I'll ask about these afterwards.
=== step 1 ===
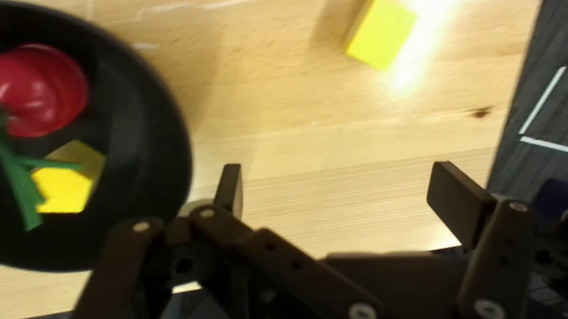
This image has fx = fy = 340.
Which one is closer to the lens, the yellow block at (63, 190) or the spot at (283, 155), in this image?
the yellow block at (63, 190)
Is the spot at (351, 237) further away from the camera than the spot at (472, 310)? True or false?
true
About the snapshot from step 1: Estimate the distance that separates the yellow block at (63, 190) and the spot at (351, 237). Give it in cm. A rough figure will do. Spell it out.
twenty-five centimetres
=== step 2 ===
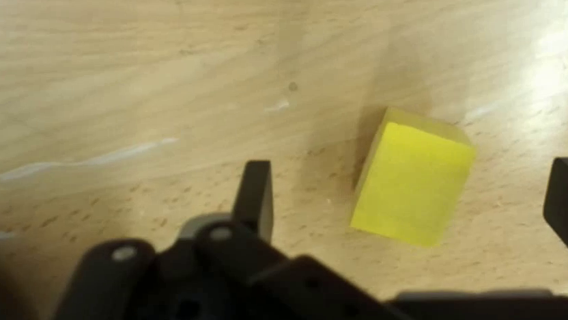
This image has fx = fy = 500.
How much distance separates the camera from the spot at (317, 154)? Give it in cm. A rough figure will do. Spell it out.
twenty-one centimetres
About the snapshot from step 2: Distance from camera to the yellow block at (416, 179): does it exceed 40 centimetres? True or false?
false
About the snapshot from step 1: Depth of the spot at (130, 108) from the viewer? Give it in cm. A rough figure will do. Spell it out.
twenty-six centimetres
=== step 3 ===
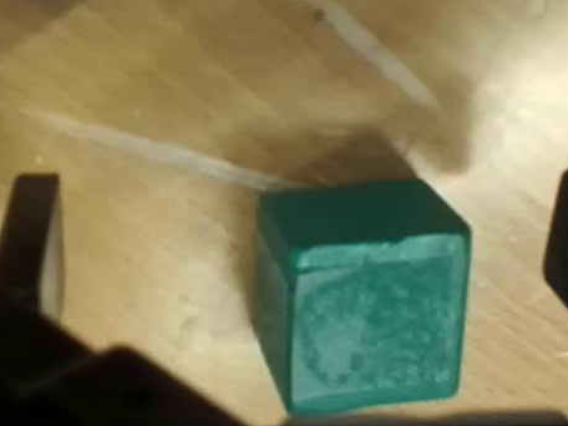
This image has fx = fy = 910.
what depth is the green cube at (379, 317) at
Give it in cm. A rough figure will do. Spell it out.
seventeen centimetres
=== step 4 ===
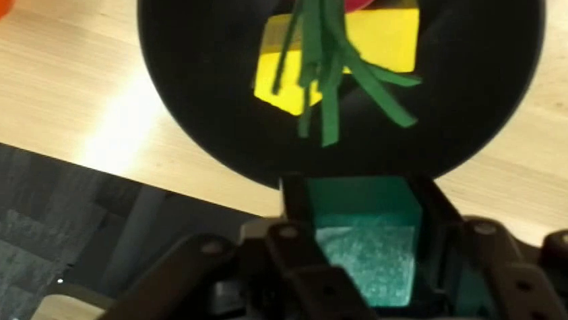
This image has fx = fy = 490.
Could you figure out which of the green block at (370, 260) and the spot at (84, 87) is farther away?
the spot at (84, 87)
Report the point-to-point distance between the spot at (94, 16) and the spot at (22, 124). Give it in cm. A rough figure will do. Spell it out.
twelve centimetres
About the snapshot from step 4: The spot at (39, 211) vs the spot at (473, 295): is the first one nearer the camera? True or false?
false
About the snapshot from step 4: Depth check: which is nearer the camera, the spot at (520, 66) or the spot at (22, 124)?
the spot at (520, 66)
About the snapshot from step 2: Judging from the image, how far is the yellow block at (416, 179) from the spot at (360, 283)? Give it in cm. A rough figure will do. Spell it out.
seven centimetres
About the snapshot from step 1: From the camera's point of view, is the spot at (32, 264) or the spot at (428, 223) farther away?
the spot at (428, 223)
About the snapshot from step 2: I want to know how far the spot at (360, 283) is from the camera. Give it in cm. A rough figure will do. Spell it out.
twenty-three centimetres
